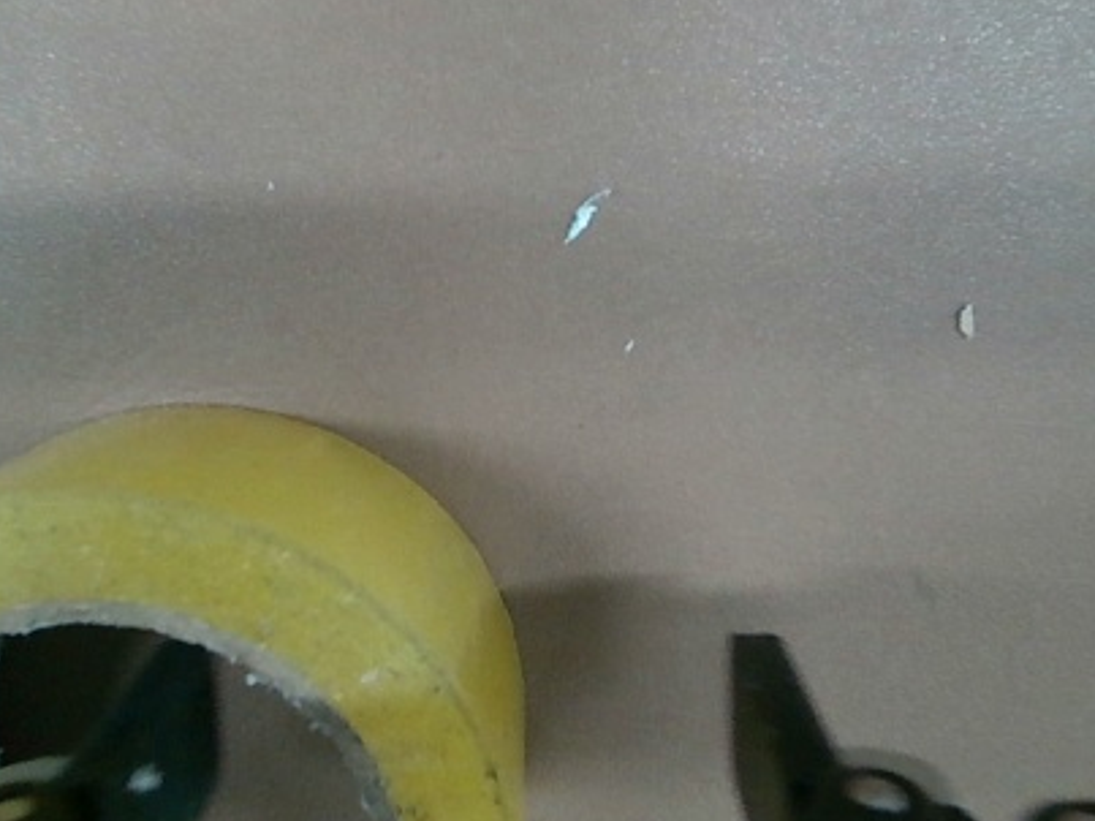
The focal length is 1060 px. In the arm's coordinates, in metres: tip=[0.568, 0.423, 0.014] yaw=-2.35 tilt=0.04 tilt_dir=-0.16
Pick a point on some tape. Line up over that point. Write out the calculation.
Tape: pixel (243, 534)
Spot straight below the gripper: (472, 669)
Offset right in the image ≈ -0.024 m
Offset up in the image ≈ 0.034 m
Image right, in the arm's axes = (cos(yaw), sin(yaw)) = (cos(-2.35), sin(-2.35)) = (-0.703, -0.711)
Image up, in the arm's axes = (-sin(yaw), cos(yaw)) = (0.711, -0.703)
Move = offset right · image right + offset up · image up = -0.024 · (-0.703, -0.711) + 0.034 · (0.711, -0.703) = (0.041, -0.007) m
Target = tip + move = (0.568, 0.423) + (0.041, -0.007) = (0.609, 0.416) m
Distance to move = √(0.041² + (-0.007)²) = 0.042 m
Lined up already (within 0.02 m)? 0.042 ≥ 0.02, so no
